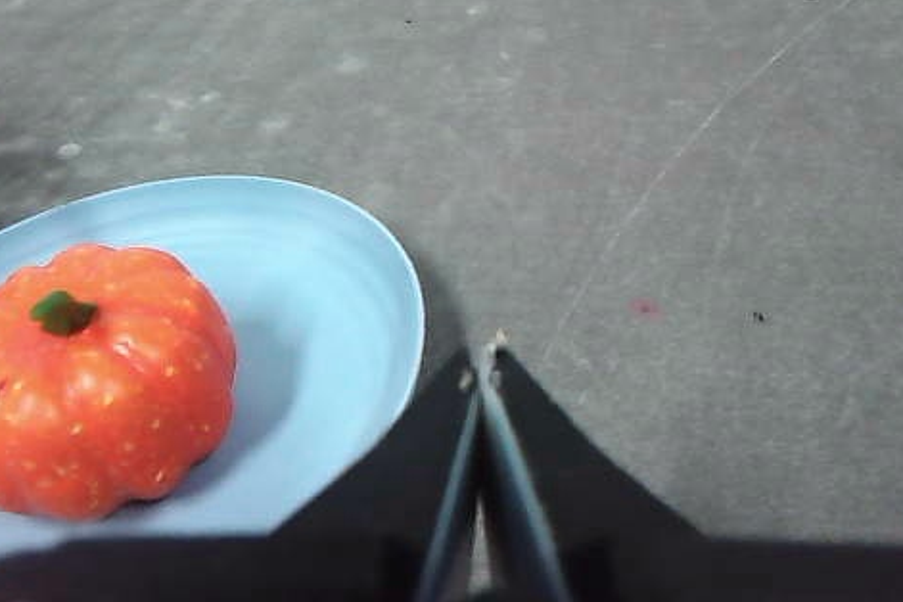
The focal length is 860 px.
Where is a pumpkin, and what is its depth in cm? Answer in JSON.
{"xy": [75, 388], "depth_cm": 22.3}
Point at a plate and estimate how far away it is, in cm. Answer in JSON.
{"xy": [315, 286], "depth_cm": 31.8}
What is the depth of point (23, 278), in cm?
25.6
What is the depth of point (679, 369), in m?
0.27
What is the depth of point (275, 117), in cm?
43.0
